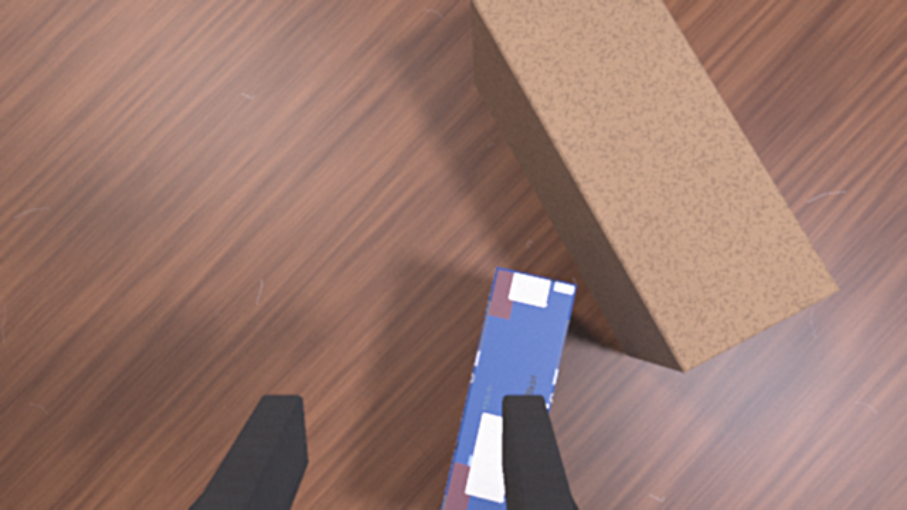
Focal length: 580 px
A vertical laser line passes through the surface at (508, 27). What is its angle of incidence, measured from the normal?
About 0°.
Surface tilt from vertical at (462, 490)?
About 90°.
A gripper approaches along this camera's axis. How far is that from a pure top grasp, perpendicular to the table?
About 7°.
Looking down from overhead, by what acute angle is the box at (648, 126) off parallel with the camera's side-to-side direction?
About 62°.
